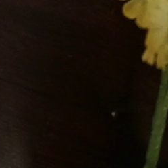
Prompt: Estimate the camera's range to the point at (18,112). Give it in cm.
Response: Roughly 9.1 centimetres

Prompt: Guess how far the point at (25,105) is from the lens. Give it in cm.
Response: Roughly 9.0 centimetres

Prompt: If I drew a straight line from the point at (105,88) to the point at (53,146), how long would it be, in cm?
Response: Roughly 3.3 centimetres

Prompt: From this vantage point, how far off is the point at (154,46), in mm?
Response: Roughly 55 millimetres

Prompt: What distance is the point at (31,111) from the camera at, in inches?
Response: Roughly 3.6 inches

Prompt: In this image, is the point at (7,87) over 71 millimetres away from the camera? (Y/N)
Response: Y

